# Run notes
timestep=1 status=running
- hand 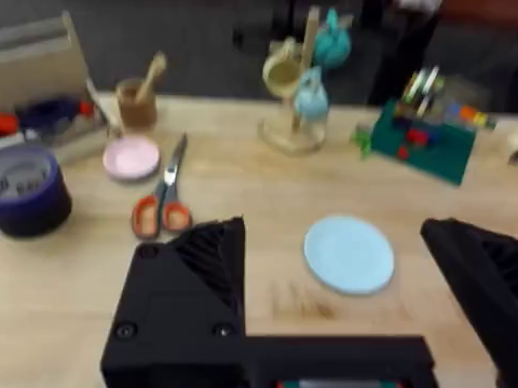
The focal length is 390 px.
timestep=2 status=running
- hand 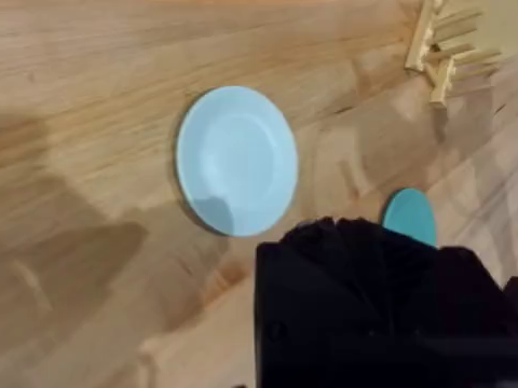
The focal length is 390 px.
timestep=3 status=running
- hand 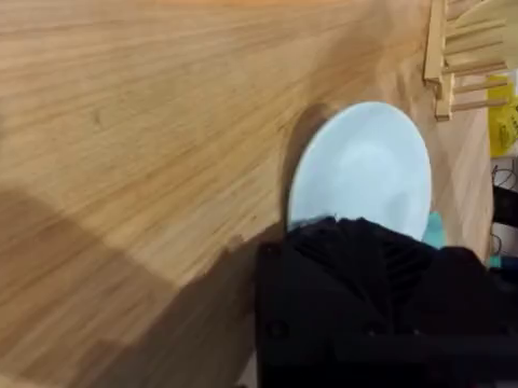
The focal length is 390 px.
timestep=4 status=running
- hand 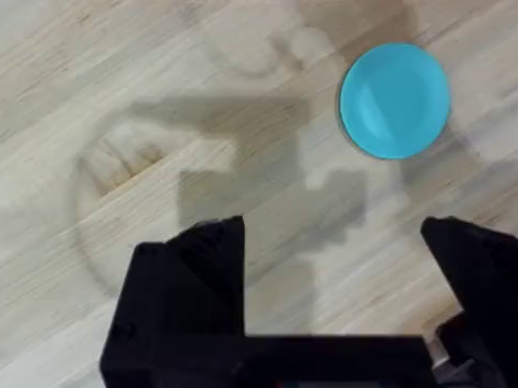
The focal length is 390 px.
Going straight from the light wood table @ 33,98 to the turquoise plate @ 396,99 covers 35 cm.
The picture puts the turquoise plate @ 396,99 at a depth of 40 cm.
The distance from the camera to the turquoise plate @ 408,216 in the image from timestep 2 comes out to 46 cm.
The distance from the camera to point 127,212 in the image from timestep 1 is 52 cm.
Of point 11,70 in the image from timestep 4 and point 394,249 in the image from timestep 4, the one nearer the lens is point 11,70 in the image from timestep 4.
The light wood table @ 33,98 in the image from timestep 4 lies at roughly 36 cm from the camera.
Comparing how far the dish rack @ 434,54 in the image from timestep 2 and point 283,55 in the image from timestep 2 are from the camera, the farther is the dish rack @ 434,54 in the image from timestep 2.
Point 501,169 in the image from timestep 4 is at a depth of 43 cm.
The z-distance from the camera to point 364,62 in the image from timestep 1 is 250 cm.
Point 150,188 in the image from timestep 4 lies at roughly 38 cm from the camera.
